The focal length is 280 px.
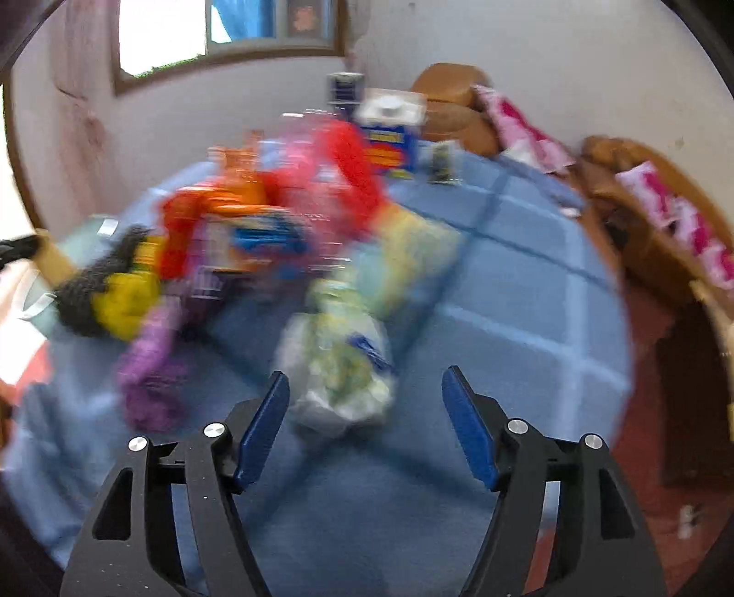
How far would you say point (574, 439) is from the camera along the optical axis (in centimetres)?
10.5

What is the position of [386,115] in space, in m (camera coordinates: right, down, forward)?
(0.028, -0.214, 0.277)

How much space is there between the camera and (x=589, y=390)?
0.124 metres

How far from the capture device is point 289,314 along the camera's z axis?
0.172m

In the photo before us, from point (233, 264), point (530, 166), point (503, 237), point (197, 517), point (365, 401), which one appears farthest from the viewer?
point (530, 166)

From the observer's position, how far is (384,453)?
0.363 feet

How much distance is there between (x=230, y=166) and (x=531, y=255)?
263 mm

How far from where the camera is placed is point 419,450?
111 mm

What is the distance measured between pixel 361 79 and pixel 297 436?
38.6cm

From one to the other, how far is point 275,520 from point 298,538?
0.012 meters

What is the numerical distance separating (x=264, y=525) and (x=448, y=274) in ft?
0.630

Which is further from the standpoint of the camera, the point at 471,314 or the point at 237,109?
the point at 237,109

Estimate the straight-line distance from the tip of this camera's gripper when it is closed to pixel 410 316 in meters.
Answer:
0.059

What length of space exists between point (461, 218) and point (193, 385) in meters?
0.263

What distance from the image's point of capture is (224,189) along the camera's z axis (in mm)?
160

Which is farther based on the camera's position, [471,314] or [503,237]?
[503,237]

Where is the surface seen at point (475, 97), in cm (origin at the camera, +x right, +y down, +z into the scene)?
(51.9, -94.6, 98.6)

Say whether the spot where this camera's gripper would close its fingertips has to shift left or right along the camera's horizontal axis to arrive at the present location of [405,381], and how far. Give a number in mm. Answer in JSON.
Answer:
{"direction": "right", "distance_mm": 21}

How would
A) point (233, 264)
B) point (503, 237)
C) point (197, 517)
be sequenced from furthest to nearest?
point (503, 237)
point (233, 264)
point (197, 517)

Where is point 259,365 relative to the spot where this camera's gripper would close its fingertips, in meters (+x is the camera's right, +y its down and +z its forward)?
(-0.058, -0.001, 0.017)

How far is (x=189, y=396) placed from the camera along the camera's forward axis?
0.126 meters

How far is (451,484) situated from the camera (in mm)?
98

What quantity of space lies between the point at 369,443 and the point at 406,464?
0.062 feet

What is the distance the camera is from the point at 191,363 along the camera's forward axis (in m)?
0.142

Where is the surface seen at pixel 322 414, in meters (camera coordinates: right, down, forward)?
(-0.016, 0.046, 0.108)

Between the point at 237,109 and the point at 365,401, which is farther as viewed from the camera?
the point at 237,109

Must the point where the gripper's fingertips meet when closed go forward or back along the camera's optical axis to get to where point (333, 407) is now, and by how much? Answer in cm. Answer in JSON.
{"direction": "back", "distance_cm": 2.3}
